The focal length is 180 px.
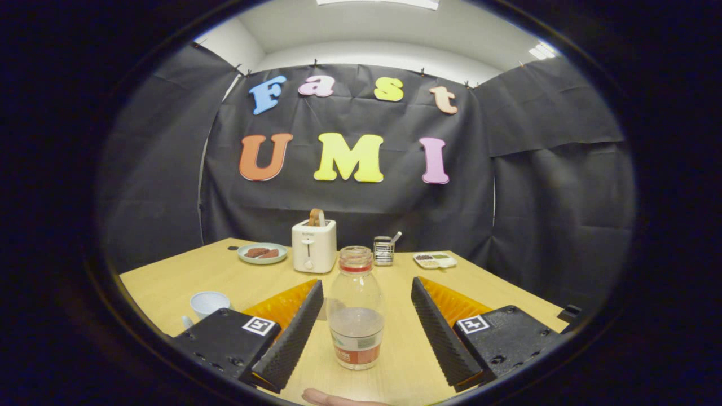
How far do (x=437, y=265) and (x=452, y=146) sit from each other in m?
0.76

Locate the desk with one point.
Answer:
(169,282)

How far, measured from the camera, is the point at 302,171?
2.772 ft

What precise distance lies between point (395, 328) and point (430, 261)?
424 mm

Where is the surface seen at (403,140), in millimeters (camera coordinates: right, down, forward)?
(200, -424, 913)

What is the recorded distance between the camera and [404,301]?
1.211ft

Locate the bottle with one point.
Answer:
[356,310]

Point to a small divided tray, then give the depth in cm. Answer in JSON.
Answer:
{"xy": [434, 260], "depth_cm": 65.3}

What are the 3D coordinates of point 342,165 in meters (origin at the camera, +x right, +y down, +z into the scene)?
(-0.117, -0.246, 0.868)

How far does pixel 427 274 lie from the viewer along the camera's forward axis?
0.55 meters

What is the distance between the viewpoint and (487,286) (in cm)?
41.3

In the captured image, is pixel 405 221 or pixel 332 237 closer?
pixel 332 237

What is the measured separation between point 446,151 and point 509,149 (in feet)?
1.42

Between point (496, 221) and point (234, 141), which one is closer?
point (234, 141)

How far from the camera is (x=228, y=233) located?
81.0 cm

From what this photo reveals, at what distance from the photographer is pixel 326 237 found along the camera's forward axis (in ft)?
1.65

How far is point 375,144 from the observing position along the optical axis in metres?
0.90

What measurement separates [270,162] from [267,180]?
114 mm

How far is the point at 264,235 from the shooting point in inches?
31.90

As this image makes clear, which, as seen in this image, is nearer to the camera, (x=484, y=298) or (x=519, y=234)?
(x=484, y=298)
